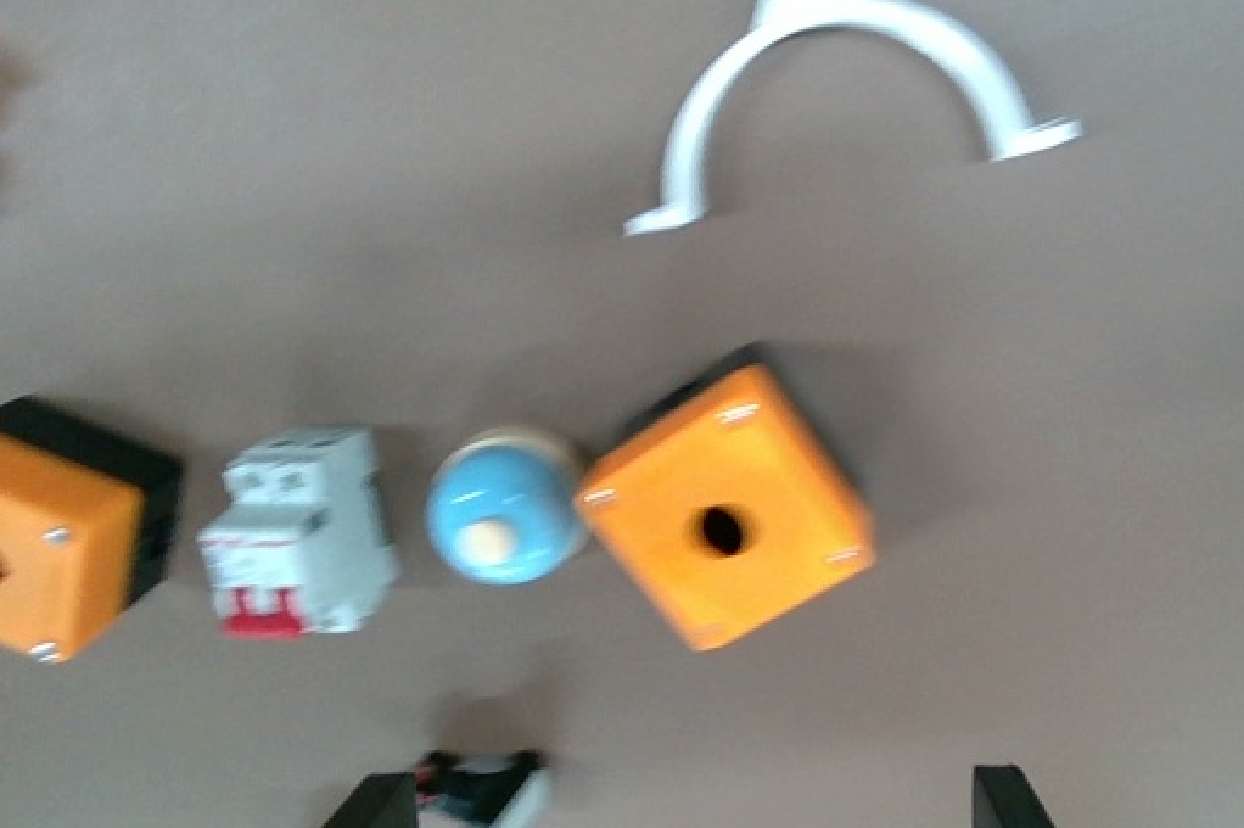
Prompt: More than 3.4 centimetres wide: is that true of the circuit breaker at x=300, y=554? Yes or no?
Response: yes

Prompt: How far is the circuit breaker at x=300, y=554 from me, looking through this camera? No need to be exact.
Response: 35 centimetres

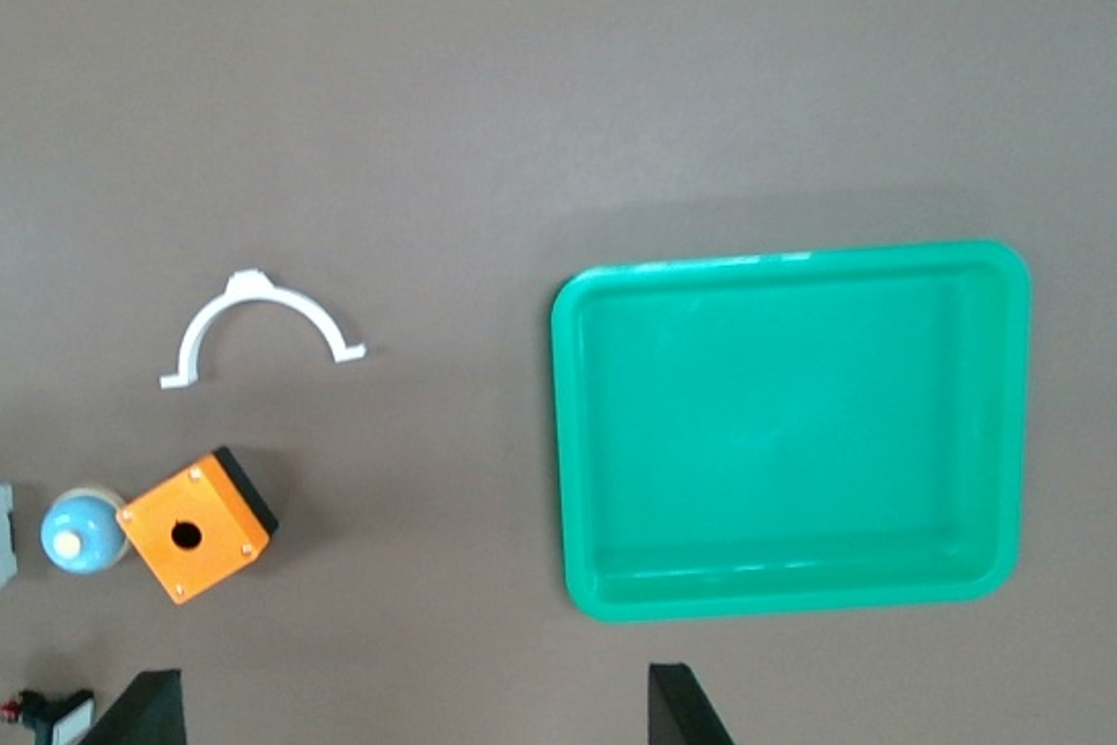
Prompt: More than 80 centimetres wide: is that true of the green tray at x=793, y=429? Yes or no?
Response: no

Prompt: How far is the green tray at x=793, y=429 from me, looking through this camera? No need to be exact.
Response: 59 centimetres

